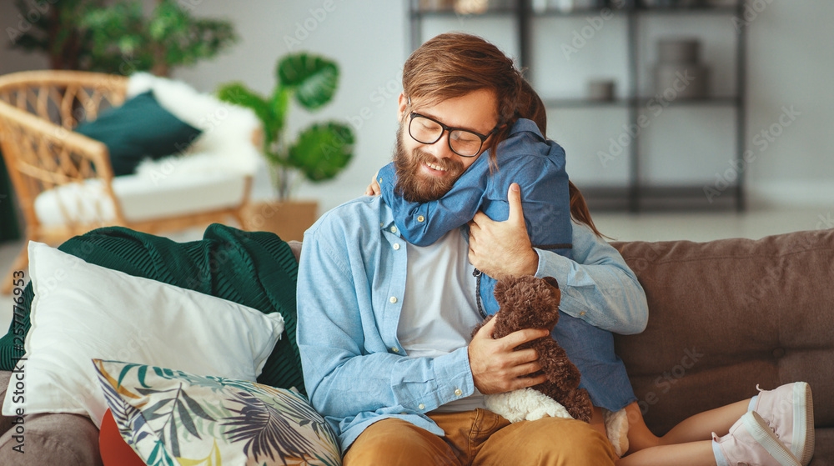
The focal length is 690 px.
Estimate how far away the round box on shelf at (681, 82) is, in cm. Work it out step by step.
Edge pixels: (653, 81), (709, 81)
True span: about 39.0 cm
Span in the image = 709 - 653 = 56 px
Distance = focal length * true span / span in the image = 690 * 39.0 / 56 = 480.5 cm
